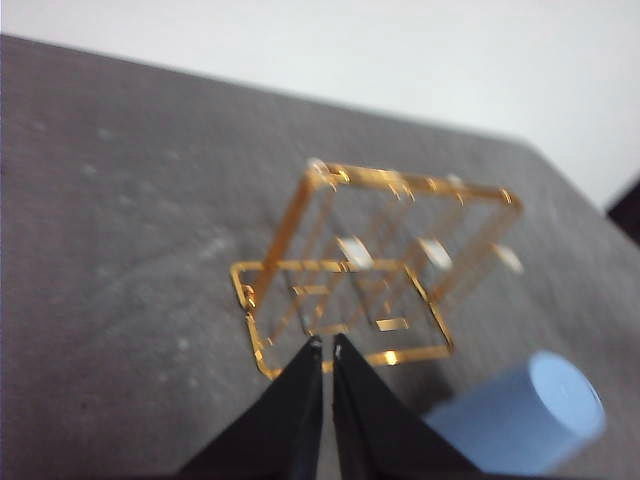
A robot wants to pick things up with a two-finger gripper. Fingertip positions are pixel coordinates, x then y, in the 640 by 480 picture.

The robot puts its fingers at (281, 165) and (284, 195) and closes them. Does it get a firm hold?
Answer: No

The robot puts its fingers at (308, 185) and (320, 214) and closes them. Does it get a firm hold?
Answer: No

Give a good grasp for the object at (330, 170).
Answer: [[414, 198], [430, 223]]

